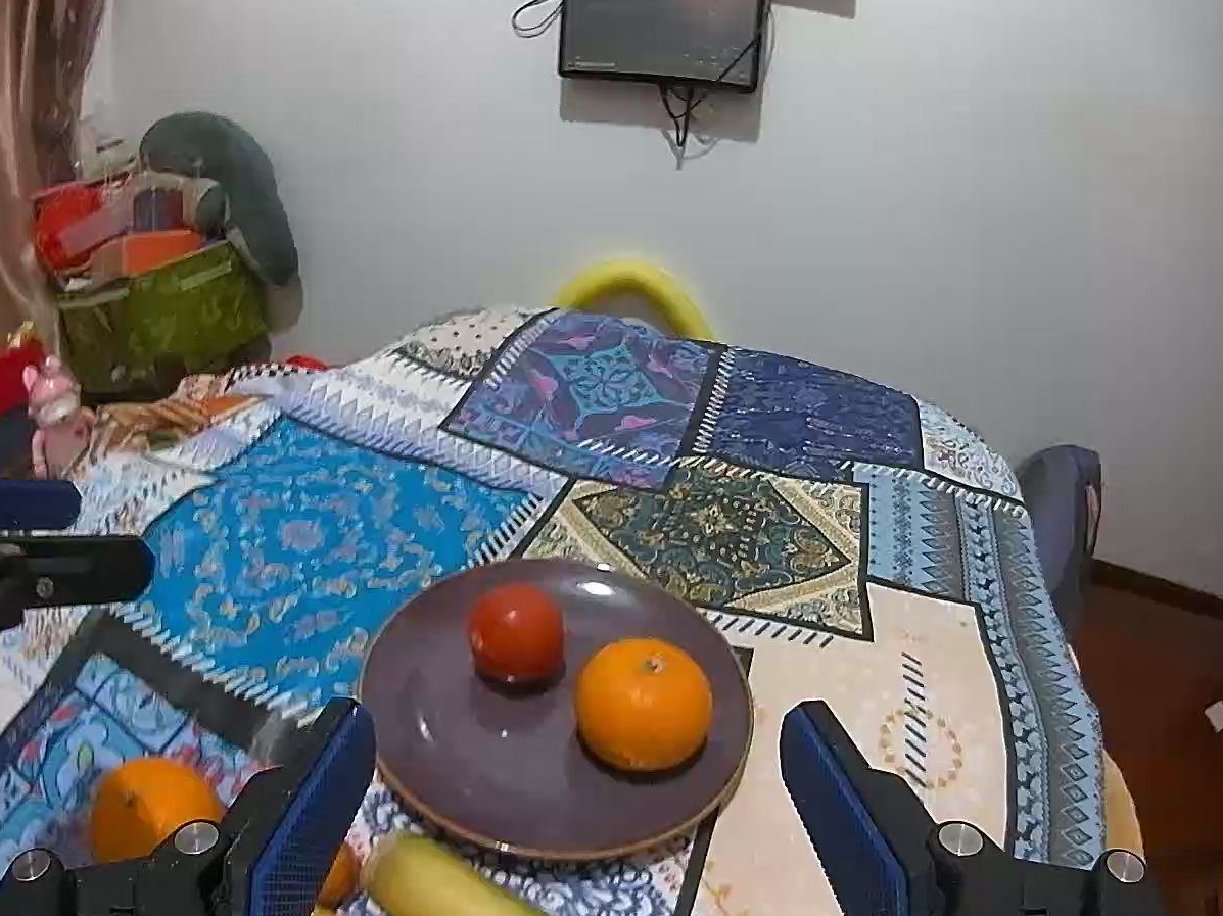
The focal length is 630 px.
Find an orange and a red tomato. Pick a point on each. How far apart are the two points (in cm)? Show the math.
Orange: pixel (645, 706), depth ≈ 26.5 cm
Red tomato: pixel (517, 634), depth ≈ 30.1 cm
Difference in the image plane ≈ 6.4 cm
Depth difference = 30.1 - 26.5 = 3.6 cm
Straight-line distance = sqrt(difference in the image plane^2 + depth difference^2) = sqrt(6.4^2 + 3.6^2) = 7.3 cm
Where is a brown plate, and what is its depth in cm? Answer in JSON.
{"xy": [491, 775], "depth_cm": 27.6}
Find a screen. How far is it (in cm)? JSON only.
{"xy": [662, 19], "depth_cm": 86.4}
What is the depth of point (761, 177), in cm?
107.5
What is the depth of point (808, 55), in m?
0.884
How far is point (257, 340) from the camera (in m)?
1.569
